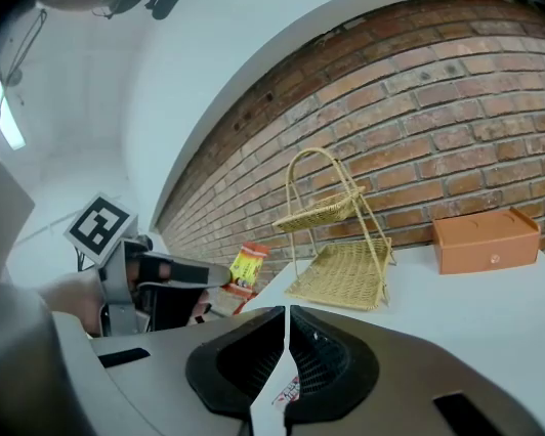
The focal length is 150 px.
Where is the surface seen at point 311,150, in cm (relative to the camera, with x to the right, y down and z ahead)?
(8.1, -14.3, 31.1)

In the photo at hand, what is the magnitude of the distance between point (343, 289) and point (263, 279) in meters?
0.59

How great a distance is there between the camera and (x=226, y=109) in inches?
21.53

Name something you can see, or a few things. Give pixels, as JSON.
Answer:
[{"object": "ceiling strip lamp", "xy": [8, 118]}]

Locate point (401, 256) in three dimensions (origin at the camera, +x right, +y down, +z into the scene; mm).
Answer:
(360, 103, 343)

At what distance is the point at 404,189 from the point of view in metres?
0.33

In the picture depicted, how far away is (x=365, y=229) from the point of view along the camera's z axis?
0.820 feet

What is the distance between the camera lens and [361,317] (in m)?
0.23

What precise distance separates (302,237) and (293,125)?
40.2 centimetres

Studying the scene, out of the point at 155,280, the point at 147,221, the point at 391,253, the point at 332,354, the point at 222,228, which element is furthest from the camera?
the point at 147,221

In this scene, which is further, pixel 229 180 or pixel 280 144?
pixel 229 180

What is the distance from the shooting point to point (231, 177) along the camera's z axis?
73.1 centimetres

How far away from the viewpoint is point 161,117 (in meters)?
0.73

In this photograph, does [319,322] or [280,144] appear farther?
[280,144]

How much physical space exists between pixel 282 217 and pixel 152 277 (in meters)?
0.51

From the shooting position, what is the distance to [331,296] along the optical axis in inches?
12.08

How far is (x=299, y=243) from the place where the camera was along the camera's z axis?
23.62 inches

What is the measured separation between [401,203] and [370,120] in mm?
241
